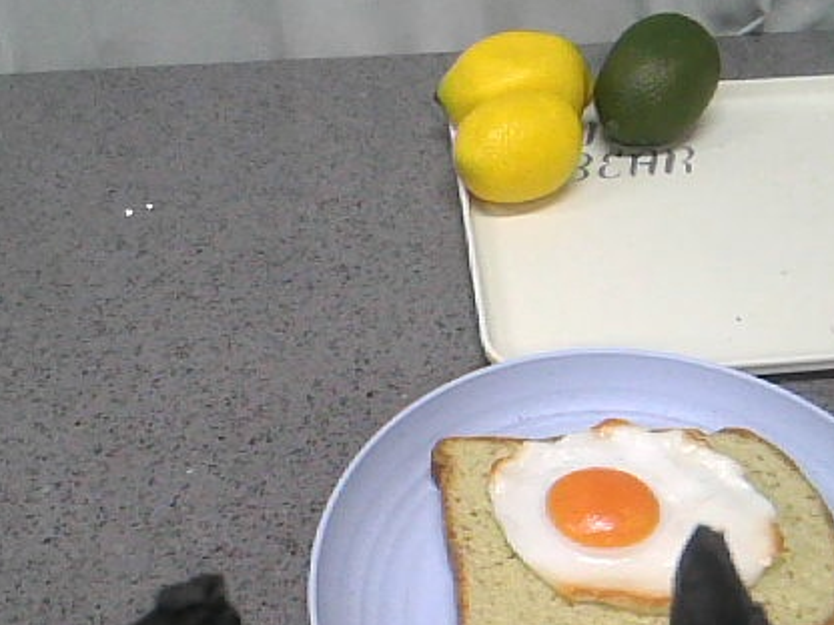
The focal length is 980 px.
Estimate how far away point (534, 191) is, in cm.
53.1
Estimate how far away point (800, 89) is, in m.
0.631
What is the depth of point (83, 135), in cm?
61.5
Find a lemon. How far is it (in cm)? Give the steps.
Position in the image: (508, 63)
Opposite edges: (440, 80), (588, 68)
Size in the image = √((588 - 440)² + (80 - 68)²) = 148 px
True size ≈ 8.5 cm
Depth = focal length · true size / size in the image = 980 · 8.5 / 148 = 56.3 cm
